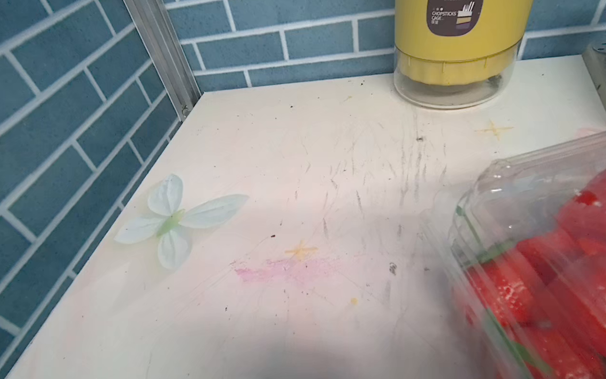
Give the depth of the point at [160, 178] relative to the camera. Measure in inches.
=> 12.5 inches.
Is the point at [399, 187] more remote from the camera than the point at [112, 54]?
=> Nope.
What's the depth to the point at [258, 195] in inches?
=> 10.9 inches.
Estimate the camera's range to the point at [567, 124]. Measure in inches.
=> 10.6 inches.
Give me the depth of the point at [76, 139]. Measure in inches.
=> 13.6 inches.
Estimate the distance between the camera and the point at [548, 130]. Measure in inches.
=> 10.5 inches.
Taking depth into account, what's the distance between the point at [76, 139] and the point at [399, 187] in inches?
=> 13.1 inches.
